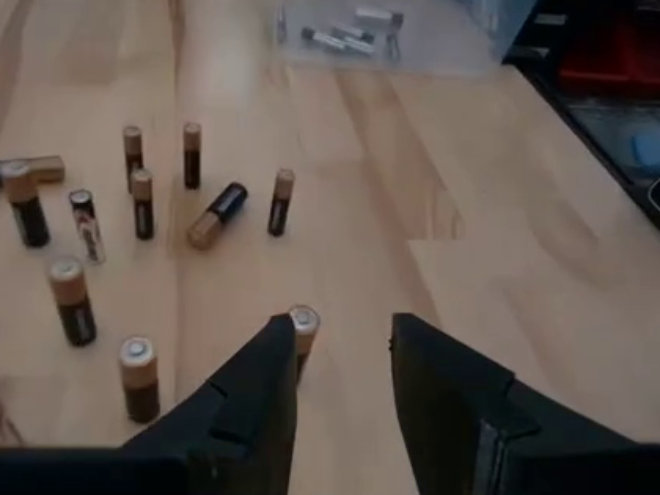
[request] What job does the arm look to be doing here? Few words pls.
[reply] Picking up and sorting batteries
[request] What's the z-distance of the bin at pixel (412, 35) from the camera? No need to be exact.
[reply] Roughly 448 mm.
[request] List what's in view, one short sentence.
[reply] Several copper-and-black batteries and one lighter patterned one on a wooden table, a clear plastic container with more cells, part of a dark case with red and blue items, and the black gripper fingers.
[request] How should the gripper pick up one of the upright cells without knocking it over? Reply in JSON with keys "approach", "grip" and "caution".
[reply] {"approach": "come in slowly with the fingers open on both sides", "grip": "close gently around the cylindrical body", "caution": "avoid bumping it or its neighbours, since they tip and roll easily"}
